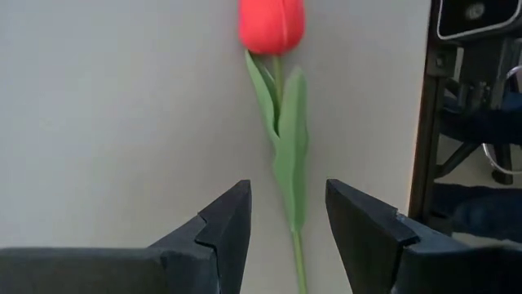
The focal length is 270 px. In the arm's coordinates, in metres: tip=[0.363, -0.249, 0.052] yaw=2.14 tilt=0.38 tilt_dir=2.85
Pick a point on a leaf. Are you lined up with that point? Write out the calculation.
Leaf: at (292, 144)
Where the gripper would land: (259, 175)
Error right in the image ≈ 0.015 m
Error up in the image ≈ 0.019 m
Image right, in the arm's axes = (cos(yaw), sin(yaw)) = (cos(2.14), sin(2.14)) = (-0.539, 0.842)
Image up, in the arm's axes = (-sin(yaw), cos(yaw)) = (-0.842, -0.539)
Move = error right · image right + error up · image up = 0.015 · (-0.539, 0.842) + 0.019 · (-0.842, -0.539) = (-0.024, 0.002) m
Target = tip + move = (0.363, -0.249) + (-0.024, 0.002) = (0.339, -0.247) m
Length of the move = √((-0.024)² + 0.002²) = 0.024 m
Lined up (within 0.02 m)? 0.024 ≥ 0.02, so no
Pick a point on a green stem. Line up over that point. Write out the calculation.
Green stem: at (296, 233)
Where the gripper would land: (259, 175)
Error right in the image ≈ 0.023 m
Error up in the image ≈ -0.037 m
Image right, in the arm's axes = (cos(yaw), sin(yaw)) = (cos(2.14), sin(2.14)) = (-0.539, 0.842)
Image up, in the arm's axes = (-sin(yaw), cos(yaw)) = (-0.842, -0.539)
Move = error right · image right + error up · image up = 0.023 · (-0.539, 0.842) + (-0.037) · (-0.842, -0.539) = (0.019, 0.039) m
Target = tip + move = (0.363, -0.249) + (0.019, 0.039) = (0.382, -0.210) m
Length of the move = √(0.019² + 0.039²) = 0.043 m
Lined up before the move (within 0.02 m)? 0.043 ≥ 0.02, so no
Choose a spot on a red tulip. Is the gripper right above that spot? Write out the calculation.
Red tulip: at (271, 17)
Where the gripper would land: (259, 175)
Error right in the image ≈ -0.001 m
Error up in the image ≈ 0.076 m
Image right, in the arm's axes = (cos(yaw), sin(yaw)) = (cos(2.14), sin(2.14)) = (-0.539, 0.842)
Image up, in the arm's axes = (-sin(yaw), cos(yaw)) = (-0.842, -0.539)
Move = error right · image right + error up · image up = -0.001 · (-0.539, 0.842) + 0.076 · (-0.842, -0.539) = (-0.063, -0.042) m
Target = tip + move = (0.363, -0.249) + (-0.063, -0.042) = (0.300, -0.291) m
Length of the move = √((-0.063)² + (-0.042)²) = 0.076 m
Lined up (within 0.02 m)? 0.076 ≥ 0.02, so no
